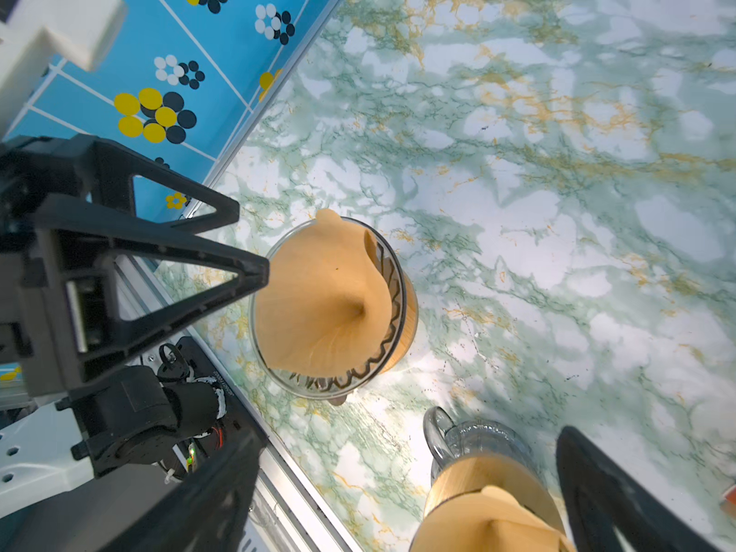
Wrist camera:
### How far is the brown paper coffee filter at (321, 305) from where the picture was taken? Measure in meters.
The camera is 0.253 meters from the brown paper coffee filter at (321, 305).

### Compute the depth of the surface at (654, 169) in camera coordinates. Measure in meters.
Around 0.288 meters.

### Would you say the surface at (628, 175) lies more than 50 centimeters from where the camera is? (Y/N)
N.

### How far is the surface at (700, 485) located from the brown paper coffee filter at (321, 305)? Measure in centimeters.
Straight line: 36.2 centimeters.

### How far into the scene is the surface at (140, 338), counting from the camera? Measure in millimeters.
142 millimeters.

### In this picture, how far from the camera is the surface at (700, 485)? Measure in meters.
0.241 meters or so.

